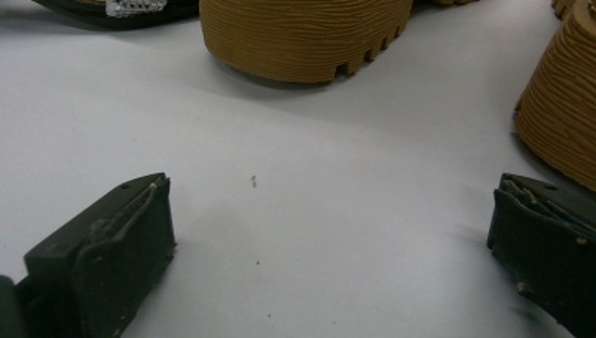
As for the spot at (75, 170) and the spot at (101, 236), the farther away is the spot at (75, 170).
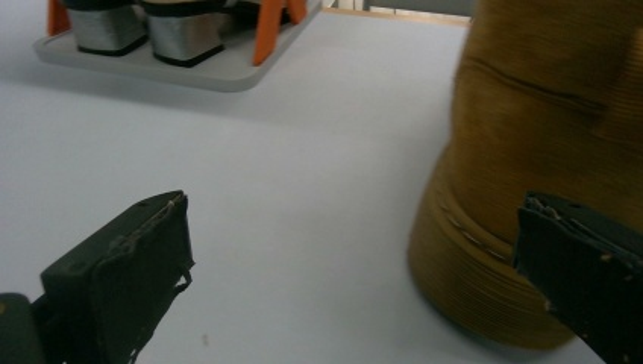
As for the spot at (567, 34) and the spot at (499, 173), the farther away is the spot at (499, 173).
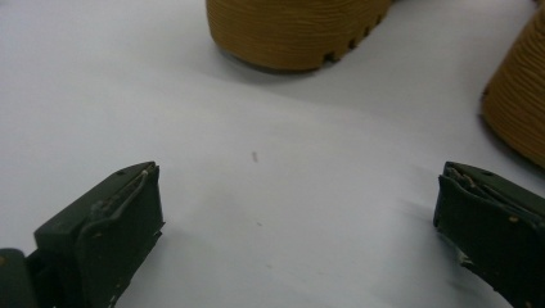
As for the spot at (103, 107) and the spot at (187, 256), the farther away is the spot at (103, 107).
